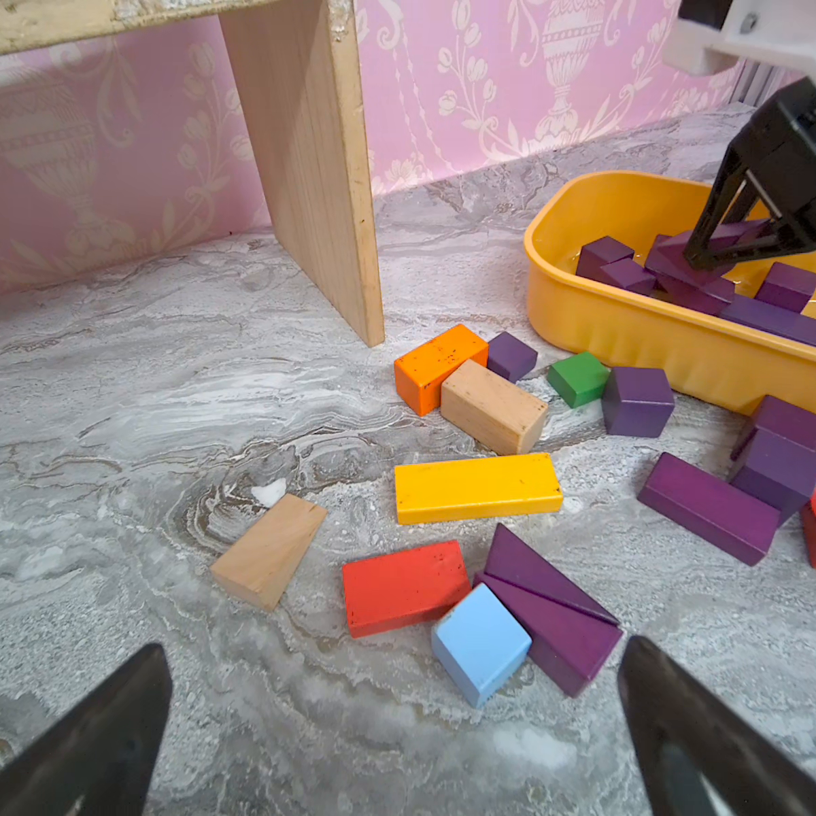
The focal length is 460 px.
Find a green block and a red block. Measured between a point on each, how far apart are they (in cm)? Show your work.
Green block: pixel (580, 375), depth ≈ 30.3 cm
Red block: pixel (403, 587), depth ≈ 22.1 cm
Difference in the image plane ≈ 15.5 cm
Depth difference = 30.3 - 22.1 = 8.2 cm
Distance = sqrt(difference in the image plane^2 + depth difference^2) = sqrt(15.5^2 + 8.2^2) = 17.5 cm
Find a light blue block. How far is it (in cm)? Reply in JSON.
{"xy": [480, 638], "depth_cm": 19.0}
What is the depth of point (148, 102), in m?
0.420
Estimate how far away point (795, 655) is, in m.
0.205
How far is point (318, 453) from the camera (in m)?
0.294
